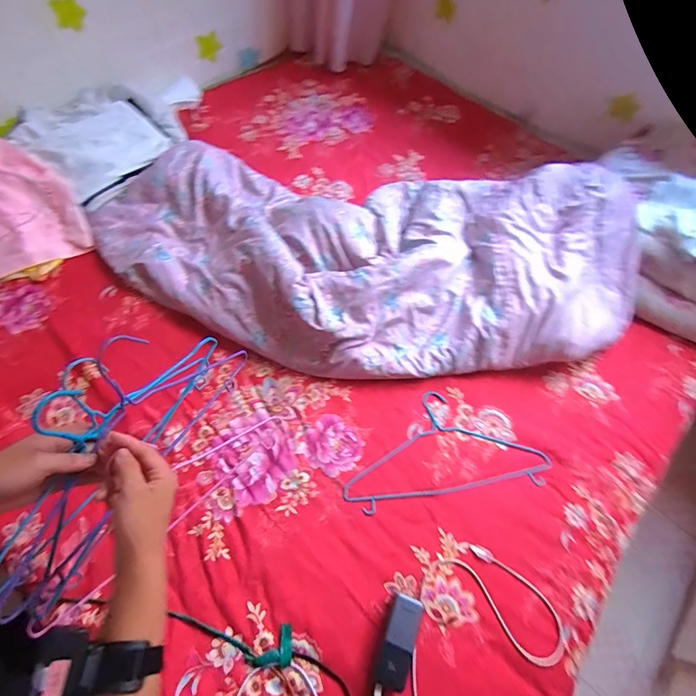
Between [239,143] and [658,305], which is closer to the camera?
[658,305]

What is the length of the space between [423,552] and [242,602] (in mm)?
338

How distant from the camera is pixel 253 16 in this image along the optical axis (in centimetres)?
143.7

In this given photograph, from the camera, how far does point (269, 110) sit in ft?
4.44

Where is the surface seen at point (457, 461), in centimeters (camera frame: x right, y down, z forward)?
(23.0, 24.0, 83.6)

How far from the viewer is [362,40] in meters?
1.62

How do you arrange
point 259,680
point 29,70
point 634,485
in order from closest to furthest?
1. point 259,680
2. point 634,485
3. point 29,70

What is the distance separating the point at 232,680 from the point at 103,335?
0.75 meters

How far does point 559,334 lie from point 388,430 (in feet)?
1.45

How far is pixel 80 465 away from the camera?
442mm

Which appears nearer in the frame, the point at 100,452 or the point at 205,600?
the point at 100,452

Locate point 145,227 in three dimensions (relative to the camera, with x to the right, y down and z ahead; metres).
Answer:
(-0.527, -0.314, 1.036)

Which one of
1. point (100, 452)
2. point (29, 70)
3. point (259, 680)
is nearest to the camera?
point (100, 452)

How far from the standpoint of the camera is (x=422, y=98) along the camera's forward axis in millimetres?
1438

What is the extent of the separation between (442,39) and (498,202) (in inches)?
31.35

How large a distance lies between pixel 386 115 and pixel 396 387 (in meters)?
1.01

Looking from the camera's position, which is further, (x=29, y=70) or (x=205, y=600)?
(x=29, y=70)

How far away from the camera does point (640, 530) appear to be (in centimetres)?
133.1

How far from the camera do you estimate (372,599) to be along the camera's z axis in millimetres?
708

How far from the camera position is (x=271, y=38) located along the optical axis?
1537mm

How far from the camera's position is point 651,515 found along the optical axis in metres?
1.33

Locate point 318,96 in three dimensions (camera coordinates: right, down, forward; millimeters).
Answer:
(-105, -888, 1400)

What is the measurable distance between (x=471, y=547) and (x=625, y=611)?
0.87 m
